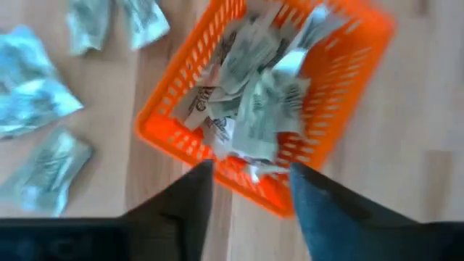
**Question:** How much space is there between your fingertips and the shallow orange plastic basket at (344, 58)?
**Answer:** 138 mm

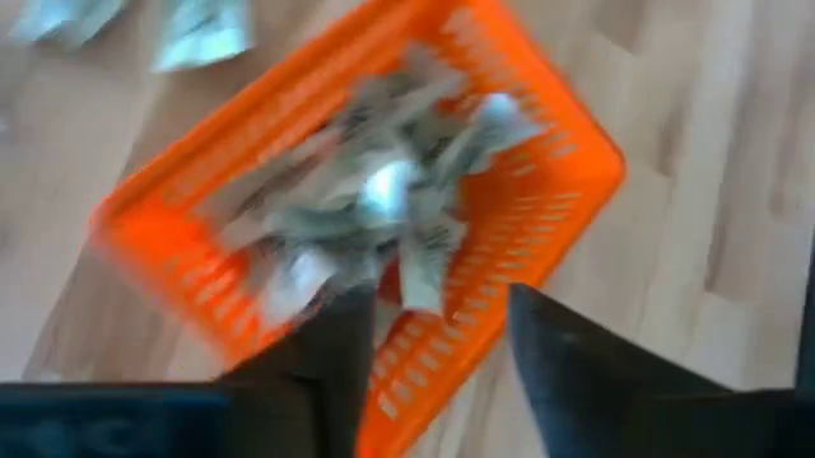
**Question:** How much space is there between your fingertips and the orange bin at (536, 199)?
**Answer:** 104 mm

